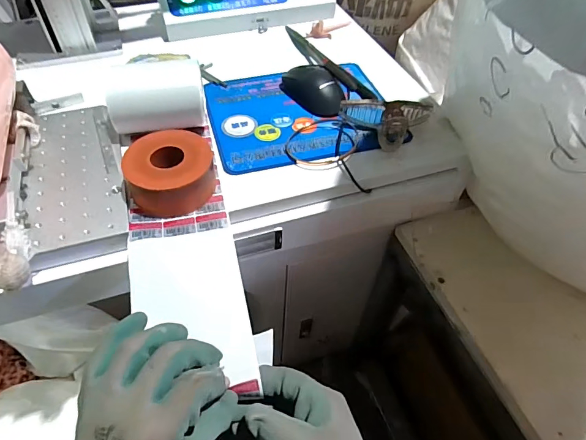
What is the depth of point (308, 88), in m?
0.573
